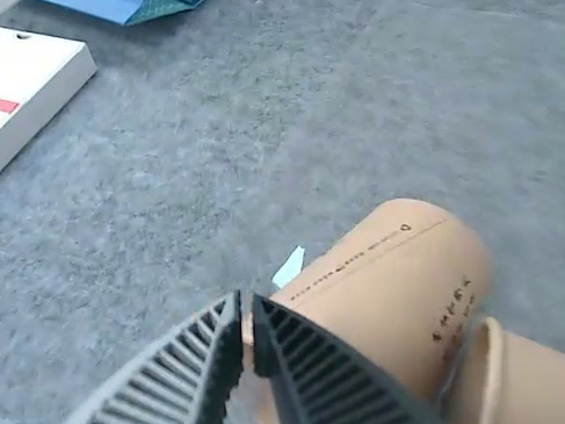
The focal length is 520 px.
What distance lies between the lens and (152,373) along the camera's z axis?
3.86 inches

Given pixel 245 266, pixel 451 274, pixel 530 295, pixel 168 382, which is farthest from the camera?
pixel 245 266

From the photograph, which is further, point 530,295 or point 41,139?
point 41,139

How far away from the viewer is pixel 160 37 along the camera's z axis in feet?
1.253

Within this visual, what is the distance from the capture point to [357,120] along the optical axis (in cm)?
30.4

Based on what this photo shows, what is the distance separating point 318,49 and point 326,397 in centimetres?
29.7

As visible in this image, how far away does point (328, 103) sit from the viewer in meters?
0.316

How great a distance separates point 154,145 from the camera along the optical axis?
0.310 metres

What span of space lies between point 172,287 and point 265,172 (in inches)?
3.20

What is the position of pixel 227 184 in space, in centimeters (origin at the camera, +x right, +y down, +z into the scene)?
(-3.0, -1.5, 28.4)

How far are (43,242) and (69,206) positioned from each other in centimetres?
2.5

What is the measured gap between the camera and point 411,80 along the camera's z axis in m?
0.322

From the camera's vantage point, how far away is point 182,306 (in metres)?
0.239

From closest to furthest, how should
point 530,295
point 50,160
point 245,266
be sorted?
point 530,295, point 245,266, point 50,160

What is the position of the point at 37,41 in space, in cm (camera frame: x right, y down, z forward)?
(-16.2, -11.3, 35.2)

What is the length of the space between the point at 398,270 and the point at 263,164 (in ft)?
0.456

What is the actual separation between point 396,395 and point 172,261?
17.9cm

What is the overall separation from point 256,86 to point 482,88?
0.446ft

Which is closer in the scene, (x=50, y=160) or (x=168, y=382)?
(x=168, y=382)

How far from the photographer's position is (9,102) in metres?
0.314

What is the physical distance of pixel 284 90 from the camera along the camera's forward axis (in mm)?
330

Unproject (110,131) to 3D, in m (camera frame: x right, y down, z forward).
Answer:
(-0.105, -0.049, 0.322)

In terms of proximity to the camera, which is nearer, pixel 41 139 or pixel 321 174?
pixel 321 174
